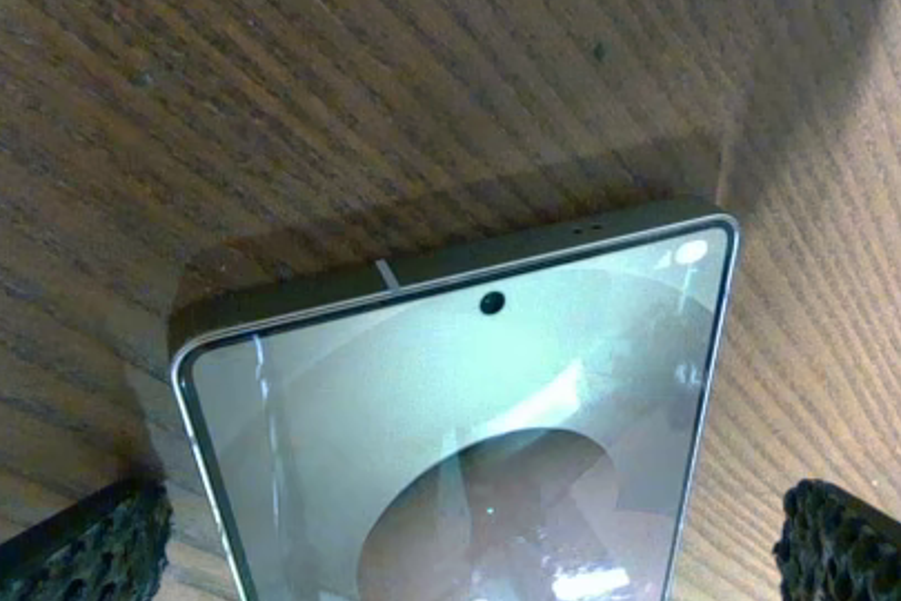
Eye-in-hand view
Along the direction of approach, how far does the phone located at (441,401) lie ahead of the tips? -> Roughly 1.0cm
